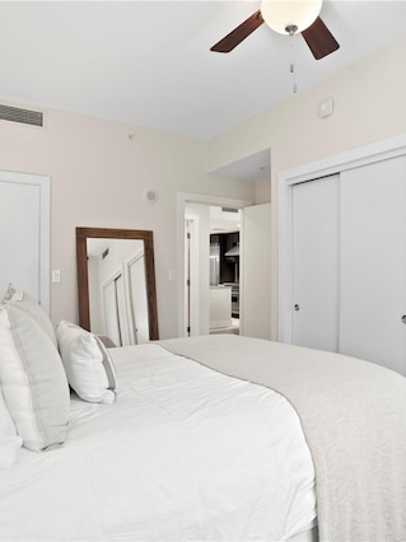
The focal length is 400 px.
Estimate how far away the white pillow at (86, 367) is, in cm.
146.2
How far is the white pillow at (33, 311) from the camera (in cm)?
171.0
